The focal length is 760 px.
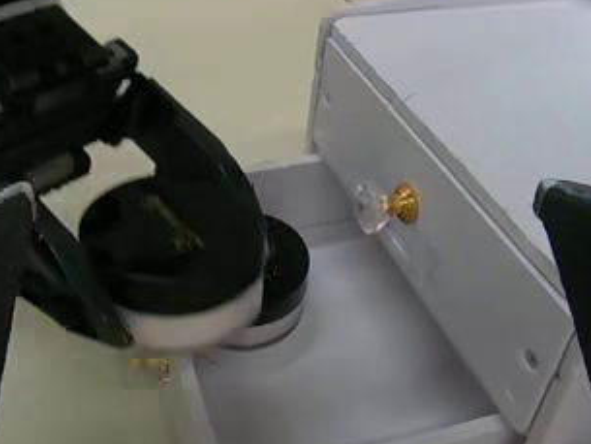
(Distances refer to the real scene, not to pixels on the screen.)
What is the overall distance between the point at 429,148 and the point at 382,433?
0.354 feet

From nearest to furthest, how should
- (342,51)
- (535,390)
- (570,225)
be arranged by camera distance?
1. (570,225)
2. (535,390)
3. (342,51)

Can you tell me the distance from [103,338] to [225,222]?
5.1 cm

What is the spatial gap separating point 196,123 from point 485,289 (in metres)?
0.101

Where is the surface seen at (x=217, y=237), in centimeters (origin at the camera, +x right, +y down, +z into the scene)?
(-2.3, 0.4, 22.2)

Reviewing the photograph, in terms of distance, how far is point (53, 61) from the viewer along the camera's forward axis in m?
0.218

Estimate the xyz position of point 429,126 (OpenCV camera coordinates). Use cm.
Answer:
(4.2, -3.0, 24.4)

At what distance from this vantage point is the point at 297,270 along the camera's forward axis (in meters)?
0.294

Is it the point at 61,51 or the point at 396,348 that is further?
the point at 396,348

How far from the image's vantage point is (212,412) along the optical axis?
0.944 feet

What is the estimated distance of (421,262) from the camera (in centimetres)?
25.8

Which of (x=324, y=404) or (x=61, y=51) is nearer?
(x=61, y=51)

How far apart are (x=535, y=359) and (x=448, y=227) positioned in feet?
0.151

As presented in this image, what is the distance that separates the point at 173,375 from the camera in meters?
0.257

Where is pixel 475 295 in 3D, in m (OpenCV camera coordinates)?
(0.052, 0.021, 0.234)

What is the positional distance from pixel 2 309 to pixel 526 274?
0.156 meters

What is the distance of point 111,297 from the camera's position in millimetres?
198

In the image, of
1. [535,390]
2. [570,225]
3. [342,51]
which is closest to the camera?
[570,225]

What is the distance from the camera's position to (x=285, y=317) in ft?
0.955

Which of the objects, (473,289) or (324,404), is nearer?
(473,289)

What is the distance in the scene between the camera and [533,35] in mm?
299

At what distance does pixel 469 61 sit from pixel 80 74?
0.141 meters

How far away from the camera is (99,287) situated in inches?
7.64
